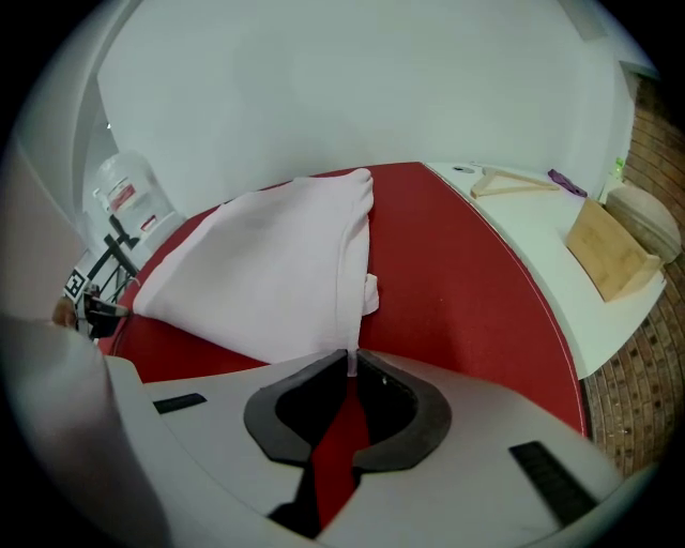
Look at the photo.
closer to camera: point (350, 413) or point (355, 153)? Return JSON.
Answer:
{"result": "point (350, 413)"}
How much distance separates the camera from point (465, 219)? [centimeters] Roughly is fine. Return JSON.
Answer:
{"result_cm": 20}
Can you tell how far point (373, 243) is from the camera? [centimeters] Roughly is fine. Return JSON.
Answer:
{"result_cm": 20}
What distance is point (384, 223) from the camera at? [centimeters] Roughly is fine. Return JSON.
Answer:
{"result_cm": 22}
